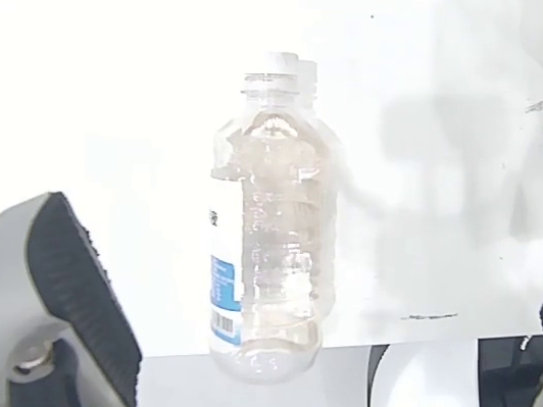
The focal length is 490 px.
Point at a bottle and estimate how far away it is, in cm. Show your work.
Location: (270, 181)
Edges: (269, 382), (272, 53)
Apparent size = sqrt((272 - 269)^2 + (382 - 53)^2) = 329 px
True size: about 19.0 cm
Distance from the camera = focal length * true size / apparent size = 490 * 19.0 / 329 = 28.3 cm
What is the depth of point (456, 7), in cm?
27.9
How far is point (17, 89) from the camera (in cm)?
30.7
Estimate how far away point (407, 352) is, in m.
0.64
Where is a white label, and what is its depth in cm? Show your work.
Location: (226, 195)
Edges: (226, 180), (226, 344)
Apparent size = 344 - 180 = 164 px
True size: about 8.9 cm
Distance from the camera = focal length * true size / apparent size = 490 * 8.9 / 164 = 26.6 cm
